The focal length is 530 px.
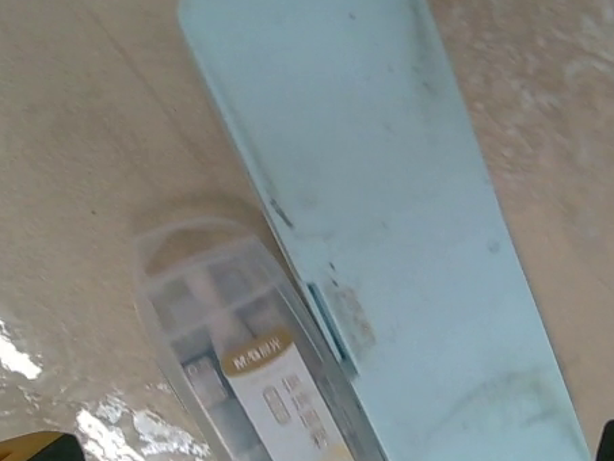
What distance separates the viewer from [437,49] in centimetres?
14.6

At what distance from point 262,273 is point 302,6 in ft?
0.241

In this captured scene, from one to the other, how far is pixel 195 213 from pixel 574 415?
0.139 meters

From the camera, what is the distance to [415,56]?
0.474ft

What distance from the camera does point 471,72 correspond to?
17.5 cm

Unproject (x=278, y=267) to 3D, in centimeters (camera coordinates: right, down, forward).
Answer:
(-0.8, 1.1, 15.8)

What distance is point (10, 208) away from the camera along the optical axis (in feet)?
0.510

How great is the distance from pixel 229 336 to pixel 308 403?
0.032m

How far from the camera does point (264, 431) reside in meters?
0.157

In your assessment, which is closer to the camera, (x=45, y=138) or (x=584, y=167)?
(x=45, y=138)

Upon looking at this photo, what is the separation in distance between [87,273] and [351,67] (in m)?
0.098

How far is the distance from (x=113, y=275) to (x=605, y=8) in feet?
0.615

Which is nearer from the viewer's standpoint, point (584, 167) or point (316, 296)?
point (316, 296)

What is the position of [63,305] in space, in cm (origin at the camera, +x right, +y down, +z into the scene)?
(-7.3, 2.3, 16.1)

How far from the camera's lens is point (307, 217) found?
5.69 inches

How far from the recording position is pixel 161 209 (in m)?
0.162

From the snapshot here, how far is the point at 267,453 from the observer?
160mm

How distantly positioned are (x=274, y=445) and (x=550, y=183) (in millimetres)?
130

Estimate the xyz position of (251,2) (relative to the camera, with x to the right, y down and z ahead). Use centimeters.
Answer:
(-1.4, -5.7, 13.6)

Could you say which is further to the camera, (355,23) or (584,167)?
(584,167)

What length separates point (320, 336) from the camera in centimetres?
15.5
